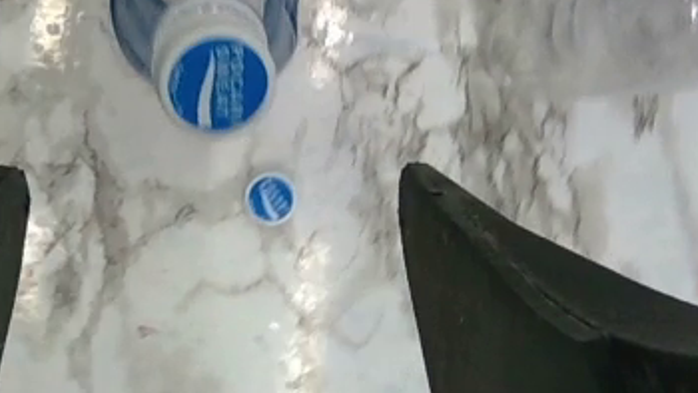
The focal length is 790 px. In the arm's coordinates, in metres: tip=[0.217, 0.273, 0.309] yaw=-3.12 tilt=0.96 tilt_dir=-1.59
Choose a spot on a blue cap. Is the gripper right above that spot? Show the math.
Blue cap: at (218, 82)
Going straight down, the gripper lands at: (202, 165)
Offset right in the image ≈ 0.002 m
Offset up in the image ≈ 0.023 m
Image right, in the arm's axes = (cos(yaw), sin(yaw)) = (cos(-3.12), sin(-3.12)) = (-1.000, -0.022)
Image up, in the arm's axes = (-sin(yaw), cos(yaw)) = (0.022, -1.000)
Move = offset right * image right + offset up * image up = 0.002 * (-1.000, -0.022) + 0.023 * (0.022, -1.000) = (-0.001, -0.023) m
Goal = tip + move = (0.217, 0.273) + (-0.001, -0.023) = (0.216, 0.250) m
Length of the move = sqrt((-0.001)^2 + (-0.023)^2) = 0.023 m
Lined up (within 0.02 m)? 0.023 >= 0.02, so no
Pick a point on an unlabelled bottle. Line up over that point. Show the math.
Unlabelled bottle: at (657, 8)
Going straight down, the gripper lands at: (202, 165)
Offset right in the image ≈ 0.164 m
Offset up in the image ≈ 0.055 m
Image right, in the arm's axes = (cos(yaw), sin(yaw)) = (cos(-3.12), sin(-3.12)) = (-1.000, -0.022)
Image up, in the arm's axes = (-sin(yaw), cos(yaw)) = (0.022, -1.000)
Move = offset right * image right + offset up * image up = 0.164 * (-1.000, -0.022) + 0.055 * (0.022, -1.000) = (-0.163, -0.059) m
Goal = tip + move = (0.217, 0.273) + (-0.163, -0.059) = (0.054, 0.214) m
Length of the move = sqrt((-0.163)^2 + (-0.059)^2) = 0.173 m
Lined up already (within 0.02 m)? 0.173 >= 0.02, so no
